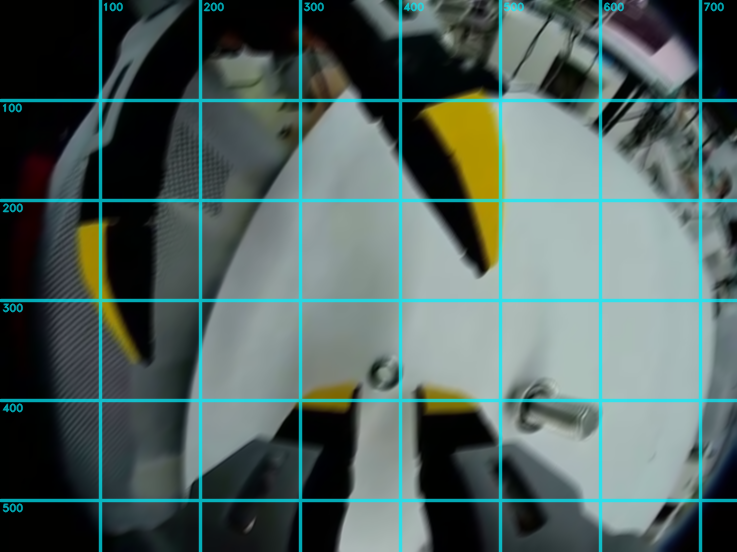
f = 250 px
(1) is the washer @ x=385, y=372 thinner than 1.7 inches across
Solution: Yes.
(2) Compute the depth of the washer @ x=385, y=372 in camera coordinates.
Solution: The washer @ x=385, y=372 sits about 5.6 inches away.
